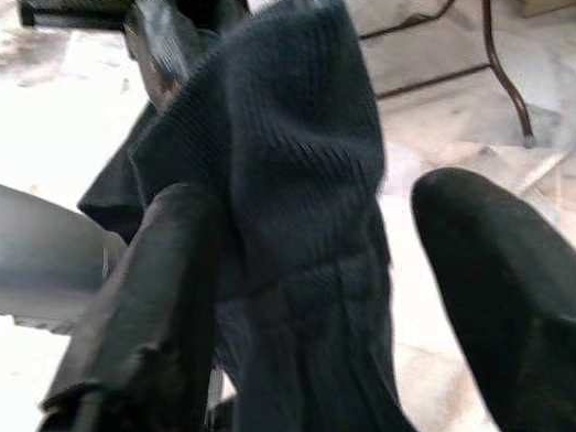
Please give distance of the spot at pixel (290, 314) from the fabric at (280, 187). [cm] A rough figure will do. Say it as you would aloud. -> three centimetres
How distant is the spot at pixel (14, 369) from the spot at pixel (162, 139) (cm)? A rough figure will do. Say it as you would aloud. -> one hundred centimetres
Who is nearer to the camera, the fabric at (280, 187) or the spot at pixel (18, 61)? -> the fabric at (280, 187)
